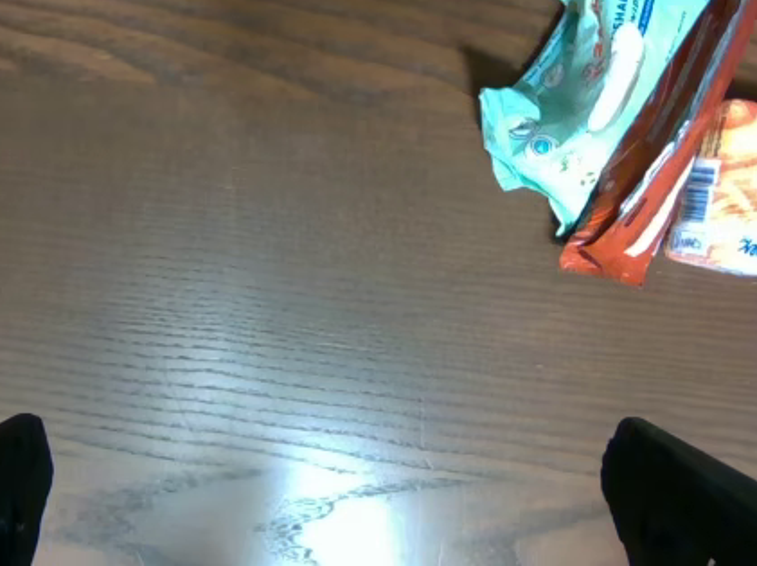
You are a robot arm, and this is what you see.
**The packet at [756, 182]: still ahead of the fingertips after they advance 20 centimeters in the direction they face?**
no

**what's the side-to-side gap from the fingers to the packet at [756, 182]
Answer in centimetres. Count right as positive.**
+18.8

